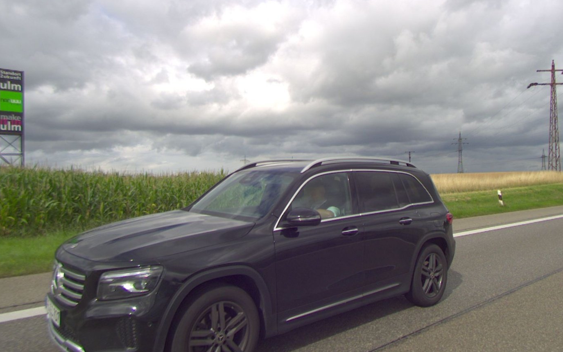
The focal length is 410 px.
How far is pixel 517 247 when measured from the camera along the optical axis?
8241mm

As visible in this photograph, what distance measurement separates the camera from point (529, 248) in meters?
8.10

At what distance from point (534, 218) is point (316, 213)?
11.9 meters

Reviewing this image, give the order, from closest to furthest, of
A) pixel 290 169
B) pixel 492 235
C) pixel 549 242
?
1. pixel 290 169
2. pixel 549 242
3. pixel 492 235

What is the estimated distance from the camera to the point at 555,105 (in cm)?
5175

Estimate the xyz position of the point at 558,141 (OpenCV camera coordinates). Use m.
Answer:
(36.00, -4.27, 51.75)

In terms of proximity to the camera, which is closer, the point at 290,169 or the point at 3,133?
the point at 290,169

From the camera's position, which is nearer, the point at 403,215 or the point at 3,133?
the point at 403,215

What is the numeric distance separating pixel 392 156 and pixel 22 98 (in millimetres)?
87334

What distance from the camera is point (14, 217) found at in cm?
1029

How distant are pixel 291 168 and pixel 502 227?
9141 millimetres

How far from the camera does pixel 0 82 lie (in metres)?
73.8

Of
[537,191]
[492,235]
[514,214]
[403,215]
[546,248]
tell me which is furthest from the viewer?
[537,191]

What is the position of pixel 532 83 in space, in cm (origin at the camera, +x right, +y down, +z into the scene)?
(3277, -1159, 5206)

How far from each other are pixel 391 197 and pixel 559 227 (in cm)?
989

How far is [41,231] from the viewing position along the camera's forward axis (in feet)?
34.9

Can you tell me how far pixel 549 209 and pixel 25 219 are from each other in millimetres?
19661

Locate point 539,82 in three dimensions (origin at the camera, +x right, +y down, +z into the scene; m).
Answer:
(32.97, -11.43, 51.00)

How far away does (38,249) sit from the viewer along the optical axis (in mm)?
8181

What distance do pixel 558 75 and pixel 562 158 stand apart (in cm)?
1037

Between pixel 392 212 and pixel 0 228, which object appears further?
pixel 0 228

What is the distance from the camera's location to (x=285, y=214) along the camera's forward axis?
5355 millimetres

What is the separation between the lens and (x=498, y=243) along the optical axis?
8.82 m
